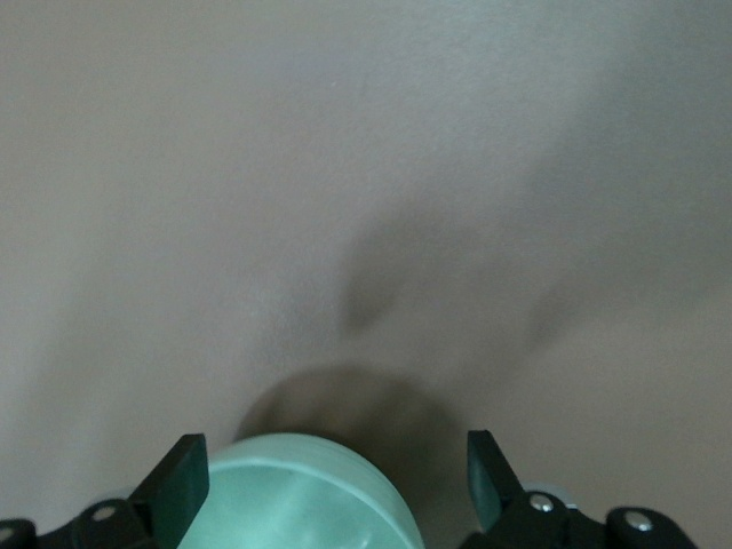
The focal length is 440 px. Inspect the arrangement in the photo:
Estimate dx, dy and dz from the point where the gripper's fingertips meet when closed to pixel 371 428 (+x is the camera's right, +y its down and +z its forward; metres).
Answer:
(0.012, 0.017, 0.058)

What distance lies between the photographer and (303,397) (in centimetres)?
22.5

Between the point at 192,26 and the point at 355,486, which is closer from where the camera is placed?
the point at 355,486

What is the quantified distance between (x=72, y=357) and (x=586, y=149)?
278 millimetres

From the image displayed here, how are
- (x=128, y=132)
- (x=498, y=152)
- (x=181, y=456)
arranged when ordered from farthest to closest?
(x=128, y=132)
(x=498, y=152)
(x=181, y=456)

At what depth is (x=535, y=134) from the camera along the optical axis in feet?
0.61

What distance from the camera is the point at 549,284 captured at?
198 mm

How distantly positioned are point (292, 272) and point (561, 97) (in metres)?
0.14

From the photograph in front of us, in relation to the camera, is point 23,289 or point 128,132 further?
point 23,289

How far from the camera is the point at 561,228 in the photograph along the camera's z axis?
193 mm

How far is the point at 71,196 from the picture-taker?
0.22 meters

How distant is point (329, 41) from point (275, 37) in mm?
25

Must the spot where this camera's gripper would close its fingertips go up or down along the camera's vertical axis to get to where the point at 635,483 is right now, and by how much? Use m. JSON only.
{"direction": "down", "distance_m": 0.038}

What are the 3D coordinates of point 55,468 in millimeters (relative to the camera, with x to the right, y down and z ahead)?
(-182, 111, 254)

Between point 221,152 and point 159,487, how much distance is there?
14.9 cm

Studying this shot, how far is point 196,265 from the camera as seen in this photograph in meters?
0.22

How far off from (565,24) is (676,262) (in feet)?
0.36

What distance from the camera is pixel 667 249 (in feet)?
0.61

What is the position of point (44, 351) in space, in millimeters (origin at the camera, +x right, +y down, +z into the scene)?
(-179, 42, 242)

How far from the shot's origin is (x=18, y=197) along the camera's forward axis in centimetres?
22.9

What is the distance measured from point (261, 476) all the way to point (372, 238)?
0.12m

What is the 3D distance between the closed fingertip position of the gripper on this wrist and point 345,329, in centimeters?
6.2

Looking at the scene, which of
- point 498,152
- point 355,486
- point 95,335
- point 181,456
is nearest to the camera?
point 181,456

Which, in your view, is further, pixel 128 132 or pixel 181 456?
pixel 128 132

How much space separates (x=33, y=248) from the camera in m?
0.23

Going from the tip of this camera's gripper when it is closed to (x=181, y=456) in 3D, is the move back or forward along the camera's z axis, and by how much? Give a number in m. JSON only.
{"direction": "back", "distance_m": 0.033}

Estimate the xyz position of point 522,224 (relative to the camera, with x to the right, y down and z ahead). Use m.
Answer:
(0.068, -0.023, 0.195)
